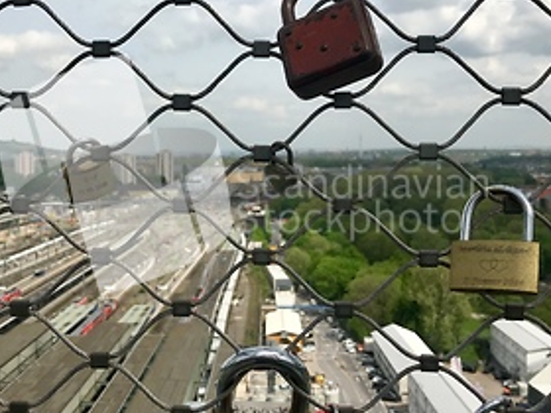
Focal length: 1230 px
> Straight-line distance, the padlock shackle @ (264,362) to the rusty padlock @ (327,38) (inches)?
Roughly 7.8 inches.
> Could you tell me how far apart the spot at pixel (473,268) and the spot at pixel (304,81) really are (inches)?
Roughly 5.9 inches.
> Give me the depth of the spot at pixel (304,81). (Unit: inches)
Roughly 28.7 inches.
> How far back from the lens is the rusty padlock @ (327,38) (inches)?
Roughly 28.5 inches.
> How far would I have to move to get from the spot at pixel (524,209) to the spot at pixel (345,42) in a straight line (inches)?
Roughly 6.0 inches.
